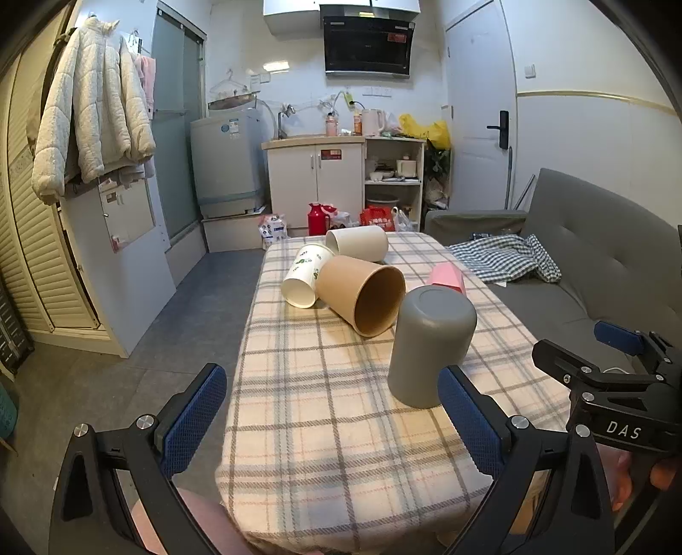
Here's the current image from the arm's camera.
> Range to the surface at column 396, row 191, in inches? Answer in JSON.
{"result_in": 80.4}
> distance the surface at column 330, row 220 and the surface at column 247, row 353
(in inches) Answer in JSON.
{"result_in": 60.1}
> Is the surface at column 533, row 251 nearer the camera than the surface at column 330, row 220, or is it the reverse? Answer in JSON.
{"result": "surface at column 533, row 251"}
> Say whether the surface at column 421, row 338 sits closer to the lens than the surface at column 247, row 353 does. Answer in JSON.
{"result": true}
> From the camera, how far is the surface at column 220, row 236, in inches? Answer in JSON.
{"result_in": 75.5}
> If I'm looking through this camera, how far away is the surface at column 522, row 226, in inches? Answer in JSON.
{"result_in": 40.0}
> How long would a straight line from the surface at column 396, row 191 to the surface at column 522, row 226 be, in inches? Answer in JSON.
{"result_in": 47.9}
